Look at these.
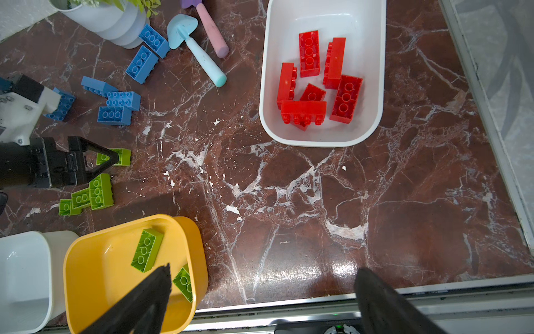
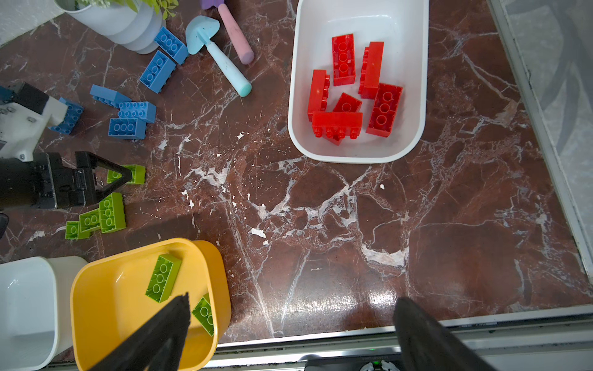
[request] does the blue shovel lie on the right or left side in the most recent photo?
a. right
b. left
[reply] b.
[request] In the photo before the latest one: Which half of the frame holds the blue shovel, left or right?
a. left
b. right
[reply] a.
